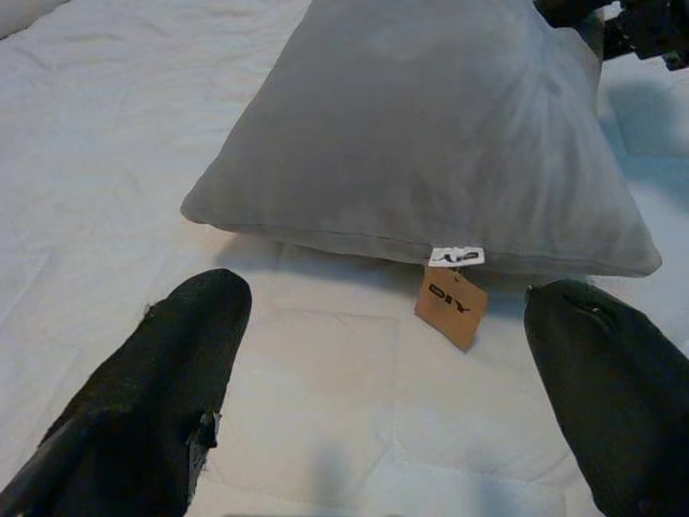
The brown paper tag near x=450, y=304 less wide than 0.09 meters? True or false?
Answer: True
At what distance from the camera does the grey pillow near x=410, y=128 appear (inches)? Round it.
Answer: 9 inches
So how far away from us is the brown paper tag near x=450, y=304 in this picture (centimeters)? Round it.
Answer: 26 centimeters
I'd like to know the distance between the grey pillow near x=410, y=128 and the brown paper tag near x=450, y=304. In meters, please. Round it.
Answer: 0.10 meters
